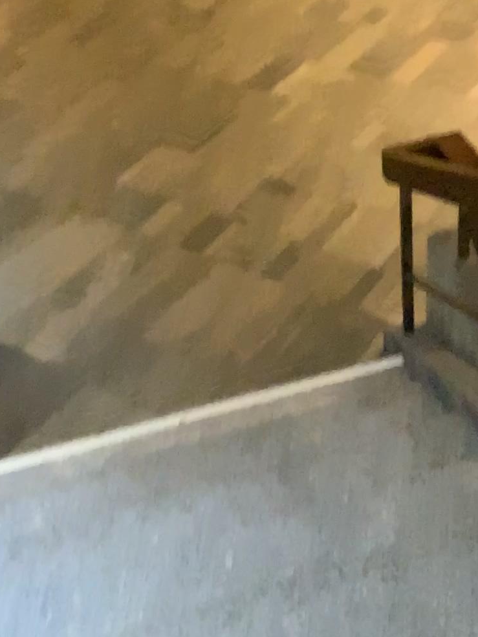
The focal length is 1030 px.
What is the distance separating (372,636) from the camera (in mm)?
2417

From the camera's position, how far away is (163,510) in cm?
329

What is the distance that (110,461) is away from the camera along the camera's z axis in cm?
377

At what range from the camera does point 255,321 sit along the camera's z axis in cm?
455

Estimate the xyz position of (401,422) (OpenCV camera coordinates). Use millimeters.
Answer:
(556, 355, 3559)

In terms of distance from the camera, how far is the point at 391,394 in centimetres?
384

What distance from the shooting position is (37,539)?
3.25 m

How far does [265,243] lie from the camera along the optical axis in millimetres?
4977

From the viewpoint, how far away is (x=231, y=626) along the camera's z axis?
8.45ft

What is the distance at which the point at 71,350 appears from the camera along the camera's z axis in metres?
4.56
